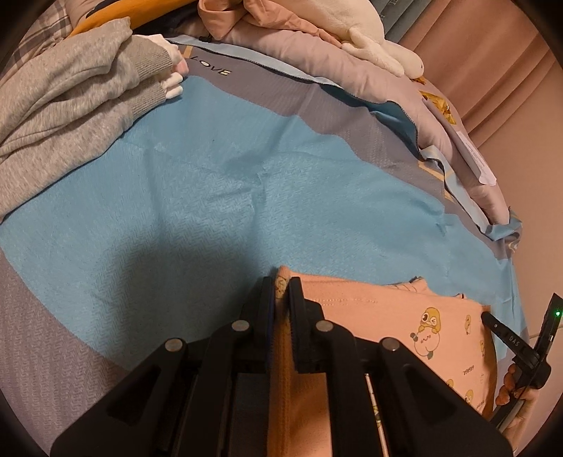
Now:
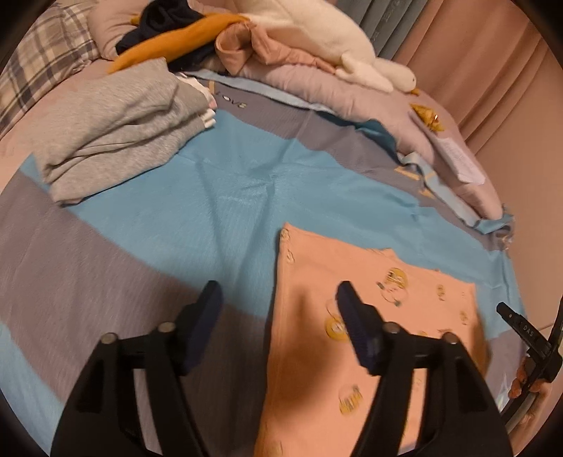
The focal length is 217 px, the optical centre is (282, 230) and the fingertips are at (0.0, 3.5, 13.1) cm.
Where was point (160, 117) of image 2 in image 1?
[98, 85]
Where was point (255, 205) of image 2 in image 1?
[231, 232]
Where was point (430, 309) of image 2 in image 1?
[457, 349]
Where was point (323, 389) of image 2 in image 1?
out of view
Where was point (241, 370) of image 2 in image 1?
out of view
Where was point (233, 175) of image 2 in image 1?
[199, 172]
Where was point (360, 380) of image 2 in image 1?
out of view
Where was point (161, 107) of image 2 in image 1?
[97, 70]
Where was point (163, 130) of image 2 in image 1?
[100, 105]
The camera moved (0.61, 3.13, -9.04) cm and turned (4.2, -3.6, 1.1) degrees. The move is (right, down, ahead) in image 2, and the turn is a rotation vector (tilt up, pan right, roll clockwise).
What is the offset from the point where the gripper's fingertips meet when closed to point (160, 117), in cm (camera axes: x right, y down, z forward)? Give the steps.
Match in image 1: (98, 85)
Lens distortion: too large to triangulate
Depth by eye ≈ 19.1 cm
Right of the camera ≈ -13.8 cm
Down from the camera ≈ -12.7 cm
From the fingertips = (right, down, depth) − fingertips = (-13.8, -12.7, 19.1) − (0.0, 3.5, 13.1) = (-13.8, -16.2, 6.0) cm
Between the fingers? no
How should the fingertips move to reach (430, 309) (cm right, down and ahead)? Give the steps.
Match in image 1: (457, 349)
Lens distortion: too large to triangulate
Depth by eye ≈ 22.0 cm
Right of the camera ≈ 19.4 cm
Down from the camera ≈ 10.4 cm
From the fingertips = (right, down, depth) − fingertips = (19.4, 10.4, 22.0) − (0.0, 3.5, 13.1) = (19.4, 6.9, 8.9) cm
Between the fingers? no
